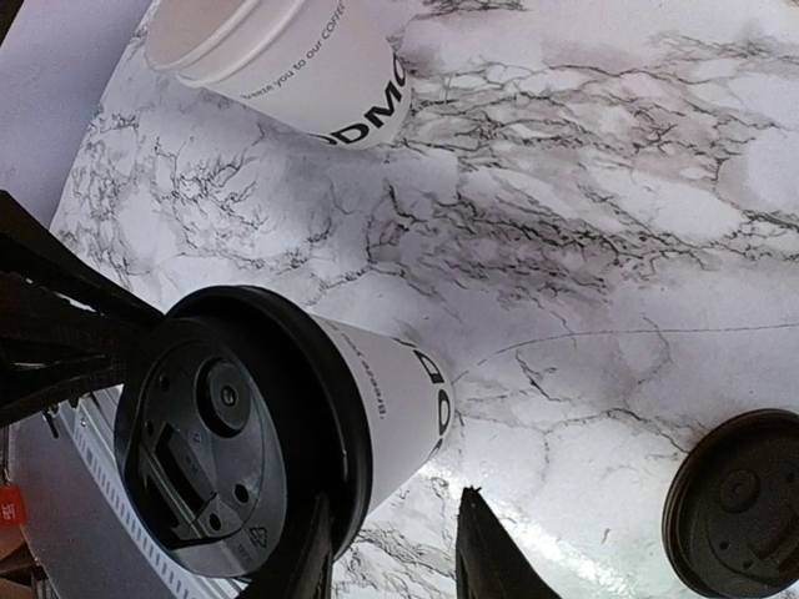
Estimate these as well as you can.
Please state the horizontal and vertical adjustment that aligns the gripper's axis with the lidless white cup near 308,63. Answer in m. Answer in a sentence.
To center the lidless white cup near 308,63 on the tool axis, the gripper moves 0.033 m left and 0.104 m up.
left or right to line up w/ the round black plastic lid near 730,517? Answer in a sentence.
To bring the tool in line with the round black plastic lid near 730,517, nudge it right.
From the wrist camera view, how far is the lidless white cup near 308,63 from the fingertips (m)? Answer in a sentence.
The Euclidean distance from the gripper fingertips to the lidless white cup near 308,63 is 0.160 m.
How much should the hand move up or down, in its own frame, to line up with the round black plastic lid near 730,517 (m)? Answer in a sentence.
In the gripper's frame, the vertical correction needed to align with the round black plastic lid near 730,517 is 0.044 m down.
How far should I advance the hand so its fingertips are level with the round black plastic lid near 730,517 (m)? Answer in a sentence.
Moving straight along its axis, the tool tip reaches the level of the round black plastic lid near 730,517 after 0.005 m.
